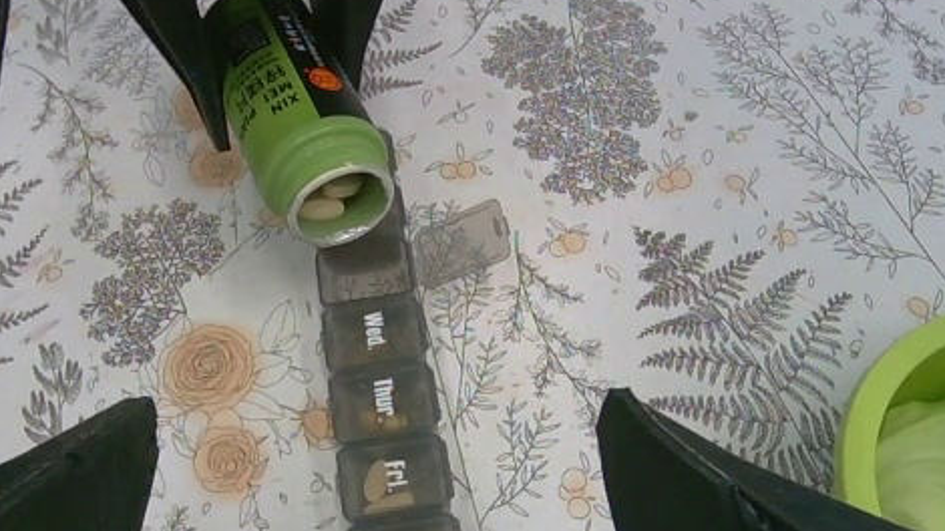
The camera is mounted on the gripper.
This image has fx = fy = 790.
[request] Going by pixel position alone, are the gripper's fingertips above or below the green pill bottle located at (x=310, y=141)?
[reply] Below.
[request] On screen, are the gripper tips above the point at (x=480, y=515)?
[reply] Yes.
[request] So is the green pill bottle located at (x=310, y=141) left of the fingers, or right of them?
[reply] Left.
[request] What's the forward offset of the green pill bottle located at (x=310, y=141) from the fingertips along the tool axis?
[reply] ~5.4 inches.
